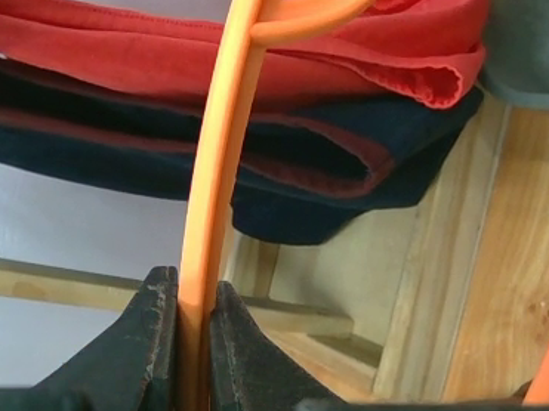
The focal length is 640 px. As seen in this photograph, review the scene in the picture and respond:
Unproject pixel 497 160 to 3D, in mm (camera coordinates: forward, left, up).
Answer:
(467, -154, 32)

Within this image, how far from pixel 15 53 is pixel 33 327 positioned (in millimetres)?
493

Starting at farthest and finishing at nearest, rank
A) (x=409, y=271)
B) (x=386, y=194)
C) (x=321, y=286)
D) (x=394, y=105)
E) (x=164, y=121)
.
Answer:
(x=321, y=286)
(x=409, y=271)
(x=386, y=194)
(x=394, y=105)
(x=164, y=121)

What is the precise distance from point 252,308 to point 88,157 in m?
0.210

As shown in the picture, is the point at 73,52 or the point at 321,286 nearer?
the point at 73,52

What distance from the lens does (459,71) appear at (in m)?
0.338

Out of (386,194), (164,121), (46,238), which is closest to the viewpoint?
(164,121)

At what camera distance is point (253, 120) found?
1.003ft

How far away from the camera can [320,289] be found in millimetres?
583

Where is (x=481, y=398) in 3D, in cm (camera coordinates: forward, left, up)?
(44.0, -13.5, -12.8)

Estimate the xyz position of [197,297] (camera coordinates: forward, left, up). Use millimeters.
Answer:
(117, 14, -17)

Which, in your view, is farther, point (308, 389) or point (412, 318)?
point (412, 318)

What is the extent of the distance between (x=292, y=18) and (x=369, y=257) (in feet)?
1.457

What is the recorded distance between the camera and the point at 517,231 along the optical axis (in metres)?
0.445

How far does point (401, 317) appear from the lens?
442 mm

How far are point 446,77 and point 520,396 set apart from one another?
199 millimetres

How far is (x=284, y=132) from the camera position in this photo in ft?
1.035

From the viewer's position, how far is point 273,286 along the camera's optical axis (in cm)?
64.0

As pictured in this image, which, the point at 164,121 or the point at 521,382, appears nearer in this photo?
the point at 164,121

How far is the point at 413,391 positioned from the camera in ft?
1.471

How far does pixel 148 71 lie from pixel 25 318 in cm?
47.6

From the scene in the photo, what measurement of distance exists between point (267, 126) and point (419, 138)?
8.0 cm

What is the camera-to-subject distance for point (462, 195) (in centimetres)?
45.3
